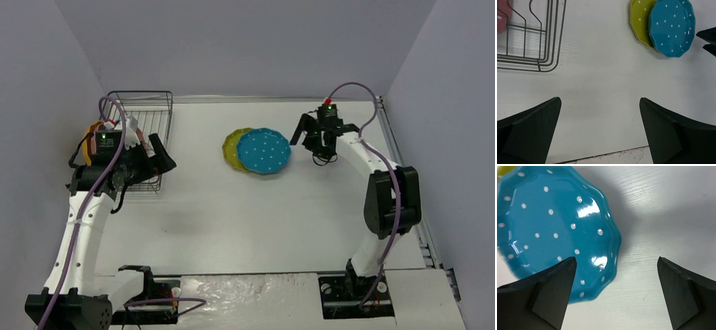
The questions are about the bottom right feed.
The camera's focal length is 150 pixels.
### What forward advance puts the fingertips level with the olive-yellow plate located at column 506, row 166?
Estimated 12.1 cm.

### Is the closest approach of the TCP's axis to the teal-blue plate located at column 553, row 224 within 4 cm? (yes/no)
No

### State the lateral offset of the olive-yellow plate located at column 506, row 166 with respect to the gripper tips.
It comes to 14.9 cm left.

